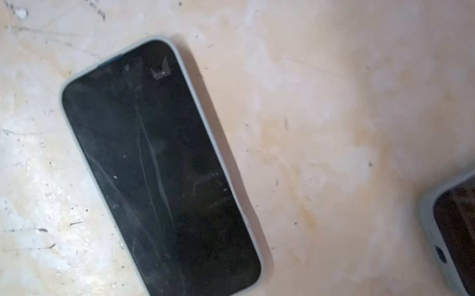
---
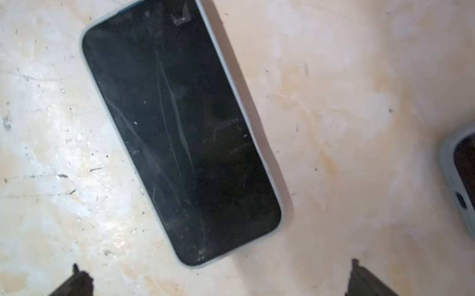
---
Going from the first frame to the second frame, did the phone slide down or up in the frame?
Up

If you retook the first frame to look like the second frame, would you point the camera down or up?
Down

